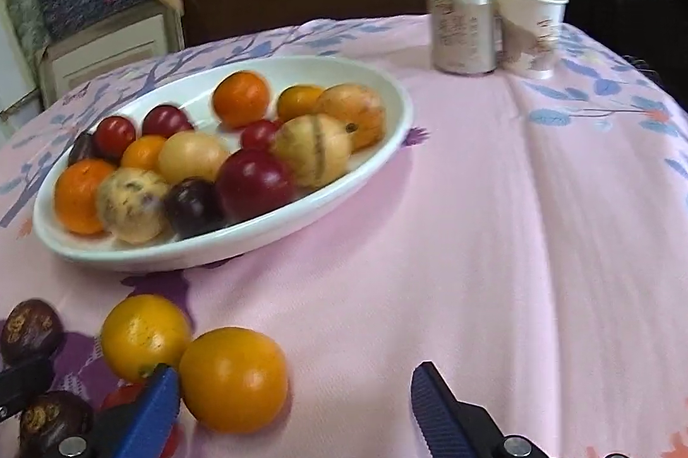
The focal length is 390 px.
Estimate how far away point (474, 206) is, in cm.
18.6
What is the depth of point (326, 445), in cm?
12.4
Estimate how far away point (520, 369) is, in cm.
12.3
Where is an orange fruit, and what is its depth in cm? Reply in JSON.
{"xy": [233, 371], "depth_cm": 11.6}
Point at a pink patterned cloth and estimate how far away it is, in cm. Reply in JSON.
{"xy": [556, 240], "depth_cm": 15.8}
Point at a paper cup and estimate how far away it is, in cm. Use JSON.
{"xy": [532, 16], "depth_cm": 23.8}
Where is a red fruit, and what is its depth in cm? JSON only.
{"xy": [254, 183], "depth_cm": 16.7}
